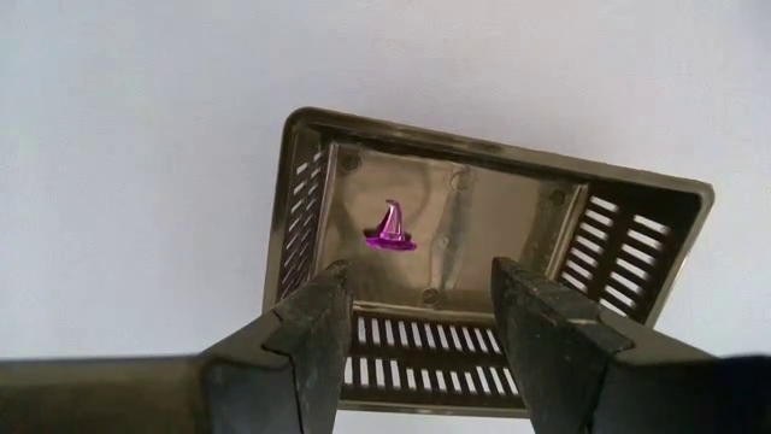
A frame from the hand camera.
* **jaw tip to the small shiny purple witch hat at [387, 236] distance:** 72 mm
